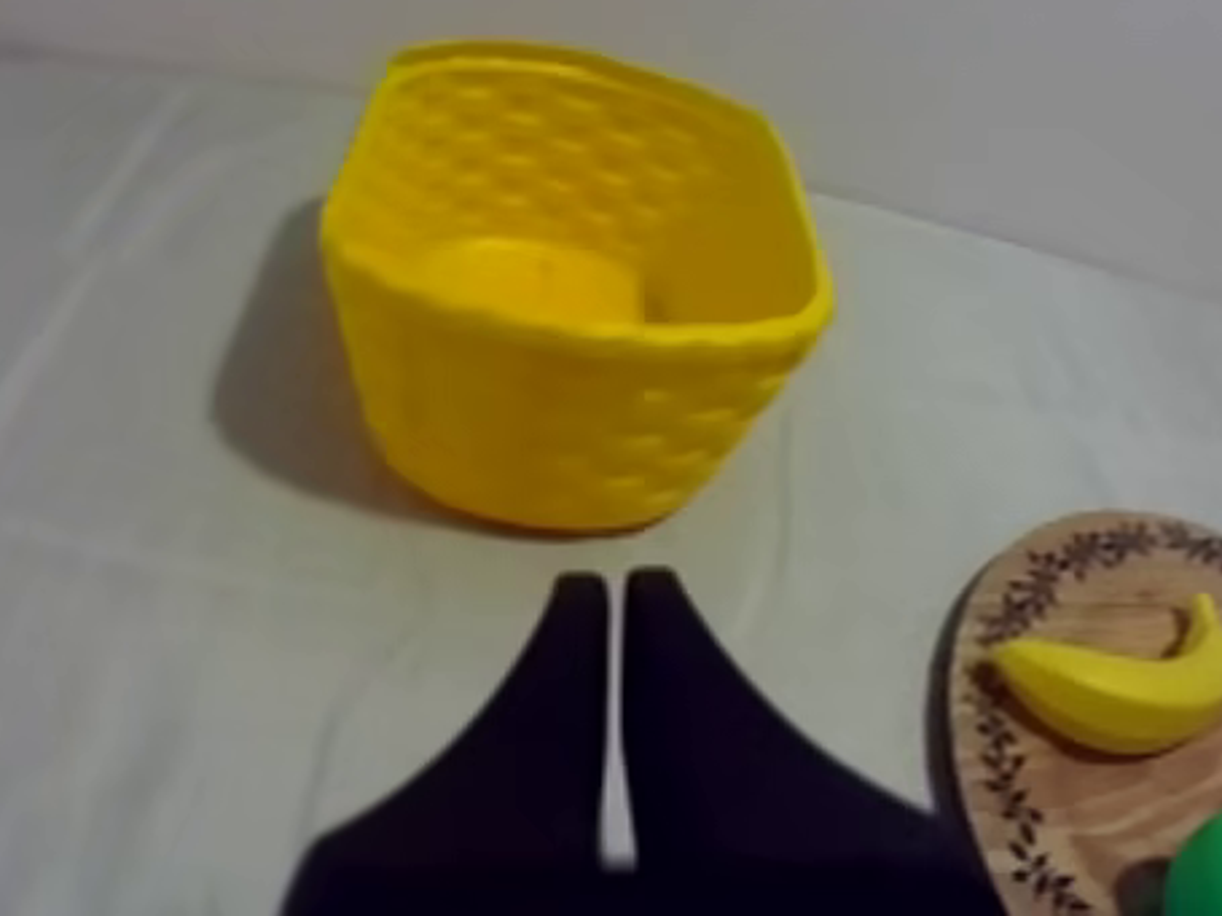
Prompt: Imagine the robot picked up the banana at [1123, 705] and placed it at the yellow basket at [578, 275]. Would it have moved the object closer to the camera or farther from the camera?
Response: farther

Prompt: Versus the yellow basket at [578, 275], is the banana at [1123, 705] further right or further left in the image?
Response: right

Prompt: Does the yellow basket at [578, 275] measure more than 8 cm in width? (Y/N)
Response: Y

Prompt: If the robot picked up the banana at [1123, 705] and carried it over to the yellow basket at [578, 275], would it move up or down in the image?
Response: up

